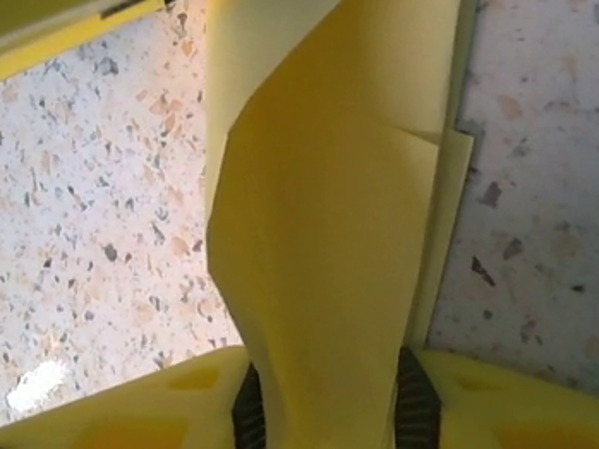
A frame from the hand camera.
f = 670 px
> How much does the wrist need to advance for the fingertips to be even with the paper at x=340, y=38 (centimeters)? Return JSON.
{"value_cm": 2}
